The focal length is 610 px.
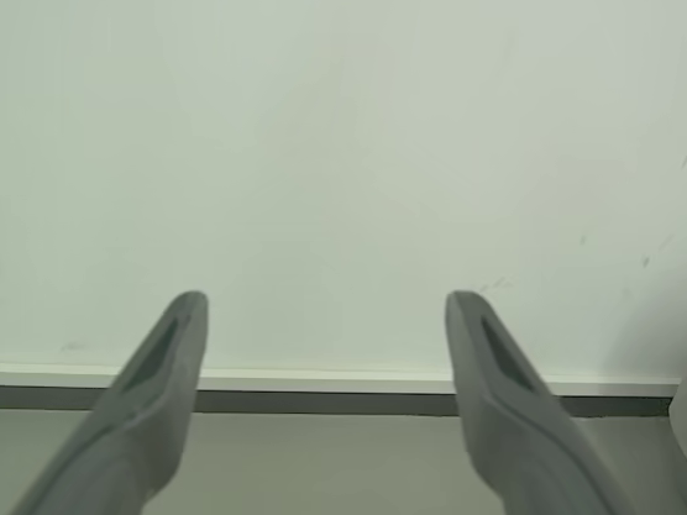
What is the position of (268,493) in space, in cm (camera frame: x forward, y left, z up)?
(67.0, 8.5, -27.3)

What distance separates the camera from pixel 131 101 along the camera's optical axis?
1.883ft

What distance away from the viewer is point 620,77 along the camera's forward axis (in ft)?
2.02

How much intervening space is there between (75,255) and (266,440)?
31.9cm

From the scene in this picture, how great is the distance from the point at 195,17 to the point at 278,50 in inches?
3.13

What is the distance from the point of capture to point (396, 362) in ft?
2.48

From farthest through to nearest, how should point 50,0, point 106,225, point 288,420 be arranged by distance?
point 288,420
point 106,225
point 50,0

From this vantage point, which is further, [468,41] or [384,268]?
[384,268]

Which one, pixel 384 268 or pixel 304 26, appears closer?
pixel 304 26

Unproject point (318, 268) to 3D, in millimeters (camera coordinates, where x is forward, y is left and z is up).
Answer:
(681, 27, -13)

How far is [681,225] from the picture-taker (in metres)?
0.71

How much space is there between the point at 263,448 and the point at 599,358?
45.6cm

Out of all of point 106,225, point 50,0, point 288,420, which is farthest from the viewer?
point 288,420

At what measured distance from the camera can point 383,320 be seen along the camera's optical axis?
28.56 inches

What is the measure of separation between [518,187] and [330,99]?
8.99 inches

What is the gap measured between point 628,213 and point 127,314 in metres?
0.59

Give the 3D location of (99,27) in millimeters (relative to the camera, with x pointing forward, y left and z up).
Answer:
(541, 220, 209)

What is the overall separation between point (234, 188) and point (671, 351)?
61.4cm

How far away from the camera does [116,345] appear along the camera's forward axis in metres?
0.70

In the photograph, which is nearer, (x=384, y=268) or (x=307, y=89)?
(x=307, y=89)

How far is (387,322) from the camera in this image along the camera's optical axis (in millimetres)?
728

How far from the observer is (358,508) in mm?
668

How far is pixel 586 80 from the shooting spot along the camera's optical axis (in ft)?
2.02
